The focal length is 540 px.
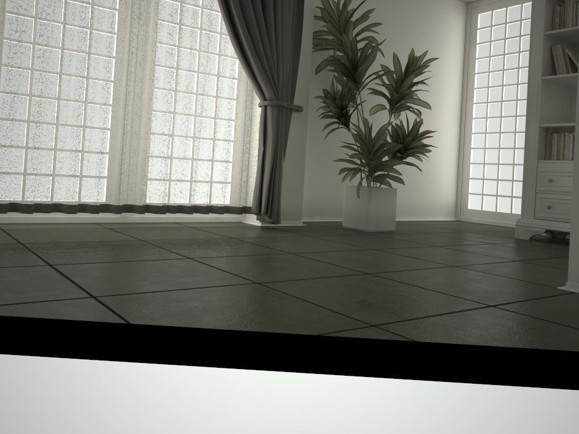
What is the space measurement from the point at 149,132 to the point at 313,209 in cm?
188

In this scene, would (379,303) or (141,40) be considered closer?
(379,303)

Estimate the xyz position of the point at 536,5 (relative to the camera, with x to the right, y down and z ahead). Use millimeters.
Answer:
(2048, -1750, 4333)

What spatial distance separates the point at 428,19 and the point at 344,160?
2.38 metres

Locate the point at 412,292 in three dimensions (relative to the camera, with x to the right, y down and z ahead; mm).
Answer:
(469, 287, 2103)

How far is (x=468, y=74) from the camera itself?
604 cm

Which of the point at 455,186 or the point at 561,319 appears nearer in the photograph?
the point at 561,319

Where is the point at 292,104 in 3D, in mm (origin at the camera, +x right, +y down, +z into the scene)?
(26, -857, 4075)

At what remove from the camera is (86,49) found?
10.7 ft

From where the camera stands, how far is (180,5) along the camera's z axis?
3602 millimetres

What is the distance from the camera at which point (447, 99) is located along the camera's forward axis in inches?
235

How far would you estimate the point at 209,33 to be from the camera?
12.3 feet

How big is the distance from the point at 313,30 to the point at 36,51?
2.49 metres

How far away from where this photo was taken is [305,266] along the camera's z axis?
2.53m

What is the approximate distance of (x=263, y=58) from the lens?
378 cm

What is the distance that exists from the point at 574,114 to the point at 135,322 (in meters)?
4.08

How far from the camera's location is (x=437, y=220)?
5.98 m

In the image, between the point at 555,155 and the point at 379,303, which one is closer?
the point at 379,303

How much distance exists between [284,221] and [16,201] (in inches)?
78.2

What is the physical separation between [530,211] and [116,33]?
11.3 feet

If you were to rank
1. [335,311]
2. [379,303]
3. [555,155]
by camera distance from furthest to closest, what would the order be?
[555,155]
[379,303]
[335,311]

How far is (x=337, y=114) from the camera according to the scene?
4.46 meters

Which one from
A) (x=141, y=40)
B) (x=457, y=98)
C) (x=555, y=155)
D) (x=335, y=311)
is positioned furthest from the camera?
(x=457, y=98)
